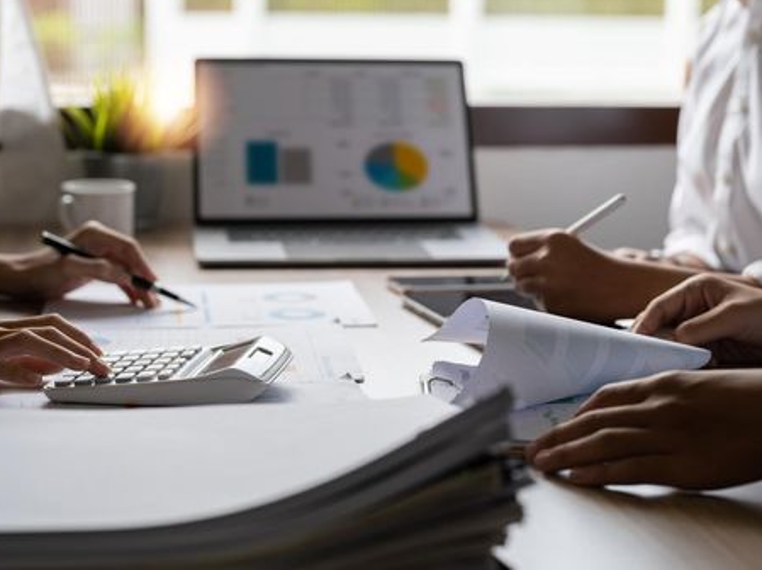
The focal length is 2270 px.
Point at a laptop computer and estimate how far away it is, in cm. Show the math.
Location: (335, 165)
Opposite edges: (196, 151), (474, 182)
Size in pixels = sqrt((474 - 196)**2 + (182 - 151)**2) = 280 px
True size ~ 24.6 cm
Distance = focal length * true size / size in pixels = 2270 * 24.6 / 280 = 199.4 cm
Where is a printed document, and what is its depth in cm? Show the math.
Location: (545, 357)
Opposite edges: (430, 340), (708, 357)
Size in pixels = sqrt((708 - 430)**2 + (357 - 340)**2) = 279 px
True size ~ 16.2 cm
Distance = focal length * true size / size in pixels = 2270 * 16.2 / 279 = 131.8 cm
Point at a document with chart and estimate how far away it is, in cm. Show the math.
Location: (223, 306)
Opposite edges: (46, 309), (365, 306)
Size in pixels = sqrt((365 - 46)**2 + (309 - 306)**2) = 319 px
True size ~ 22.7 cm
Distance = focal length * true size / size in pixels = 2270 * 22.7 / 319 = 161.5 cm
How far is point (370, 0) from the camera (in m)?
2.344
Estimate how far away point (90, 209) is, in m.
1.859
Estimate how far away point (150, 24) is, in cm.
219.8
